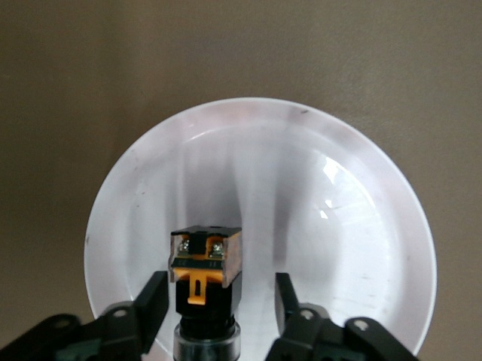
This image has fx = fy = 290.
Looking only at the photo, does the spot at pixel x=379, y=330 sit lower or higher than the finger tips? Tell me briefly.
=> The spot at pixel x=379, y=330 is lower in the photo.
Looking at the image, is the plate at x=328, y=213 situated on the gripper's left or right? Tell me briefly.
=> Measured against the claw, the plate lies right.
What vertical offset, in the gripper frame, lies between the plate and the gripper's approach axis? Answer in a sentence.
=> Aligning the fingers with the plate, as seen in the wrist camera, takes a vertical move of 0.042 m up.
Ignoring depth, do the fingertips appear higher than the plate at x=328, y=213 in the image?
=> No.
